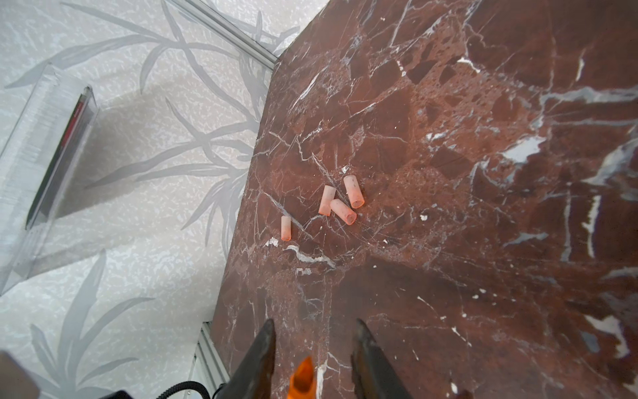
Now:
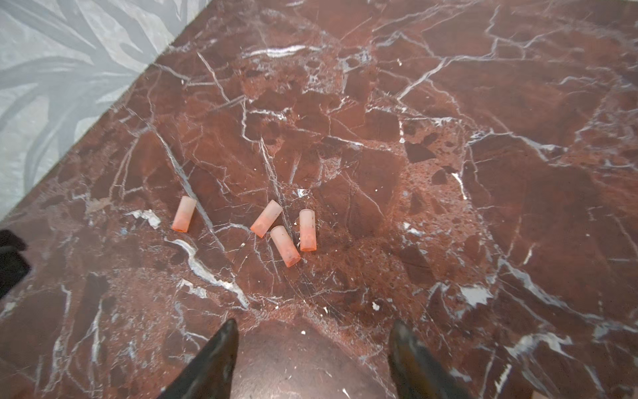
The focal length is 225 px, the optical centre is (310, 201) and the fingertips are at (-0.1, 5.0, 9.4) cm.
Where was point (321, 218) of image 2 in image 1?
[363, 177]
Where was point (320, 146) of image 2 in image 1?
[347, 129]
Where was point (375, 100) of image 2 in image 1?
[374, 63]
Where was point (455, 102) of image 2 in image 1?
[439, 2]
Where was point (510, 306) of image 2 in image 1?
[574, 134]
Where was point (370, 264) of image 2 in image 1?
[409, 186]
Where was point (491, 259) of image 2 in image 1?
[530, 104]
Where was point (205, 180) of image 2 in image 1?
[291, 201]
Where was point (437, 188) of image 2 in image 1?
[447, 85]
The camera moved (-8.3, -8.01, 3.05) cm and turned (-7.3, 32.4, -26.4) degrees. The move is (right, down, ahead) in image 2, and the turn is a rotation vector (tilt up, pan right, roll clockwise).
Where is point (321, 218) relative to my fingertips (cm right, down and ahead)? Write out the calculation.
Same point in image 1: (363, 177)
Lens distortion: small
Corrected for the turn = (363, 177) rotated by (7.3, -32.4, 26.4) degrees = (249, 144)
Disparity in y = 144 - 218 = -74 px
Pixels from centre = 144 - 201 = -57 px
Depth = (focal length × move down - pixels from centre × move ahead) / disparity = (225 × (-8.01) - (-57) × 3.05) / (-74) = (-1802.25 - (-173.85)) / (-74) = -1628.4 / (-74) = 22.0 cm
Right of the camera = (x - centre x) × depth / focal length = (321 - 310) × 22.0 / 225 = 1.1 cm
Down from the camera = (y - centre y) × depth / focal length = (218 - 201) × 22.0 / 225 = 1.7 cm
From the fingertips = (right, down, depth) - fingertips = (1.1, 1.7, 22.0) - (-0.1, 5.0, 9.4) = (1.2, -3.3, 12.6) cm
Between the fingers? no
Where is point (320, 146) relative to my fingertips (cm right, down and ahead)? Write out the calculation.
Same point in image 1: (347, 129)
Lens distortion: small
Corrected for the turn = (347, 129) rotated by (7.3, -32.4, 26.4) degrees = (257, 89)
Disparity in x = 257 - 320 = -63 px
Pixels from centre = 257 - 310 = -53 px
Depth = (focal length × move right - pixels from centre × move ahead) / disparity = (225 × (-8.3) - (-53) × 3.05) / (-63) = (-1867.5 - (-161.65)) / (-63) = -1705.85 / (-63) = 27.1 cm
Right of the camera ≈ 1.1 cm
Down from the camera ≈ -6.1 cm
From the fingertips = (right, down, depth) - fingertips = (1.1, -6.1, 27.1) - (-0.1, 5.0, 9.4) = (1.2, -11.1, 17.7) cm
Between the fingers? no
